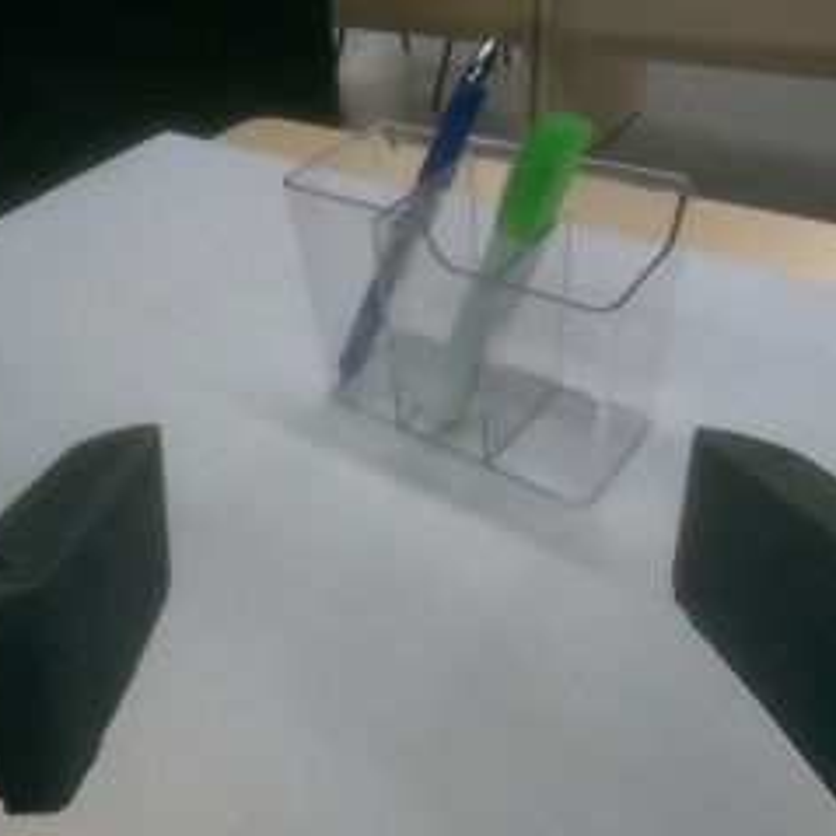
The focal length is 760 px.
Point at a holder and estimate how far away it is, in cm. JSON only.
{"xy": [494, 351], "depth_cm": 25.3}
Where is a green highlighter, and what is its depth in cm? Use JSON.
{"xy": [557, 141], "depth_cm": 24.3}
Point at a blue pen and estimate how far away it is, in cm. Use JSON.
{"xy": [442, 152], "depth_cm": 27.8}
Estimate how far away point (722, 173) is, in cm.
189.2
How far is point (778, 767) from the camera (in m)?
0.202
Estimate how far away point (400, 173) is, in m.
0.308
